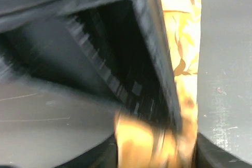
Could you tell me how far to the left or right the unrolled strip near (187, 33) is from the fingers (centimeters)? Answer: 2.0 cm right.
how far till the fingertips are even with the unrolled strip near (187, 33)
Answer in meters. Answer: 0.045 m.
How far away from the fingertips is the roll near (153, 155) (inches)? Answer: 1.7 in.
